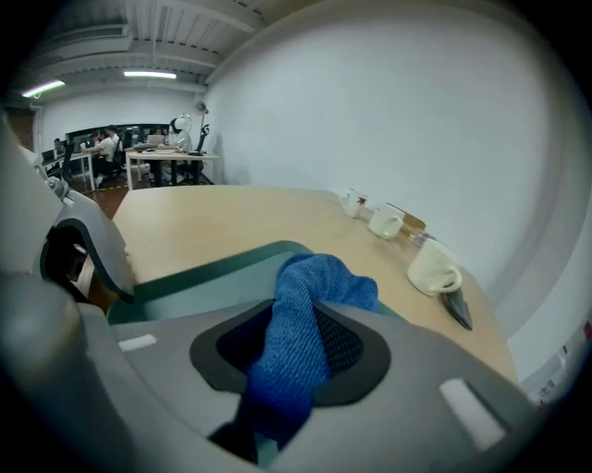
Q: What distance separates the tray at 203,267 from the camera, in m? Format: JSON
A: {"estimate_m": 0.129}
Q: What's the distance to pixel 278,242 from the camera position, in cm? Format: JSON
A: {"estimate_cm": 21.1}
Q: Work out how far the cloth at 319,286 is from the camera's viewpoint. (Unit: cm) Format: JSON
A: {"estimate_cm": 11.2}
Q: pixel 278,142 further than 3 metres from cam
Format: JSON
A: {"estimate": false}
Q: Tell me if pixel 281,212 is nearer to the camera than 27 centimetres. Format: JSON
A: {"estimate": false}
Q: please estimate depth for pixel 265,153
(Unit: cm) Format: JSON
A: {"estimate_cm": 138.1}
